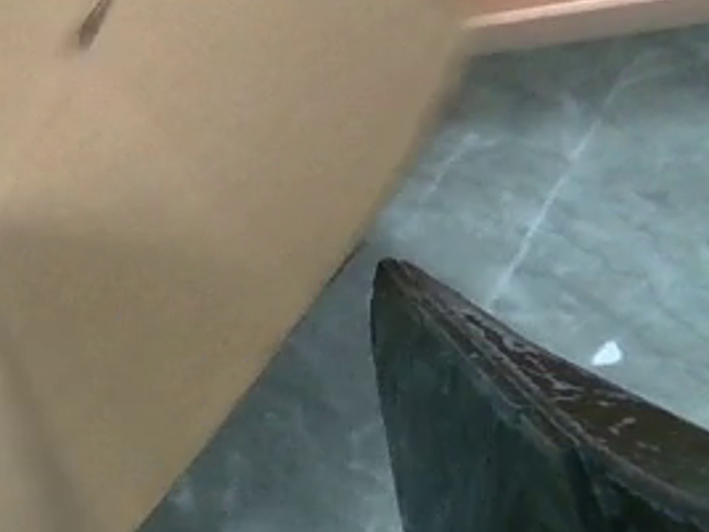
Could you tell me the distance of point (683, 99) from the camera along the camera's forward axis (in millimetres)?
224

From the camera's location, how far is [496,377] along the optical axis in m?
0.116

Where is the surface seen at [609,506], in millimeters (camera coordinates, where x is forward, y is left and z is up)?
(88, -19, -19)

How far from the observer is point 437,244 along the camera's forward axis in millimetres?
239

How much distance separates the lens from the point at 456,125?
236mm

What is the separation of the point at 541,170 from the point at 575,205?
0.010 metres

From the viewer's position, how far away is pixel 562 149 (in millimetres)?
231

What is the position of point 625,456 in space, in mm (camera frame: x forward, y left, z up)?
(96, -22, -16)

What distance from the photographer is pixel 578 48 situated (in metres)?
0.228

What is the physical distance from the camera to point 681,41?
22.3cm

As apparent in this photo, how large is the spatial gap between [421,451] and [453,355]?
0.051 feet

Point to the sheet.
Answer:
[112, 178]

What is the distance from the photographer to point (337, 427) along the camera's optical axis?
0.815ft
